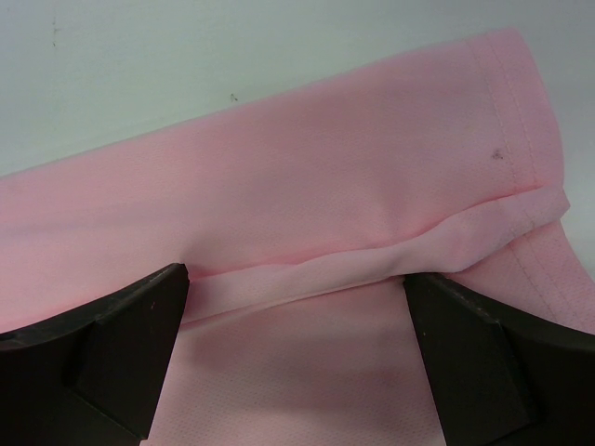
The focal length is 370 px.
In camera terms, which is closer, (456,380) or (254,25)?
(456,380)

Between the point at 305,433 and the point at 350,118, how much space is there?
13.5 cm

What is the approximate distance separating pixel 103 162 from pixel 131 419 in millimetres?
122

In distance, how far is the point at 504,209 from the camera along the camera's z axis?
147 mm

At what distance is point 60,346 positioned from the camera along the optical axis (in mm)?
72

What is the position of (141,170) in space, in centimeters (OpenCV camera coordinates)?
(-7.2, -2.4, 17.3)

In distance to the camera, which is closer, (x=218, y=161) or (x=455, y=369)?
(x=455, y=369)

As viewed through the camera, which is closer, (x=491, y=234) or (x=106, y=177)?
(x=491, y=234)

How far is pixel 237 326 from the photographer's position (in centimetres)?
15.7

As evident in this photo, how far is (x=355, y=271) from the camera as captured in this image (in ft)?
0.486

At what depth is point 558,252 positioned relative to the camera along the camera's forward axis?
0.148m

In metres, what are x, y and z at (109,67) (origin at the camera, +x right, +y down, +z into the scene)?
(-0.090, -0.075, 0.176)

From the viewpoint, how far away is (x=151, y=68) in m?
0.173

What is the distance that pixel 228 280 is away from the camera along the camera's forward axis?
0.157 meters

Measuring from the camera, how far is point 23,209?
0.175 meters

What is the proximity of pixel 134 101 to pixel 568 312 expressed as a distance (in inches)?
8.10

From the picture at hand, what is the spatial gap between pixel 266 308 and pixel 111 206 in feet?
0.288
